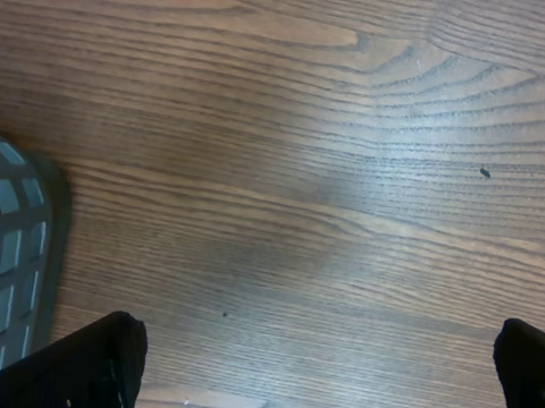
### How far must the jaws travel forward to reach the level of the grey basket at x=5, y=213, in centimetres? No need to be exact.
Around 9 cm to go.

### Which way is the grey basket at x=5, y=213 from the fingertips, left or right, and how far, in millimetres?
155 mm left.

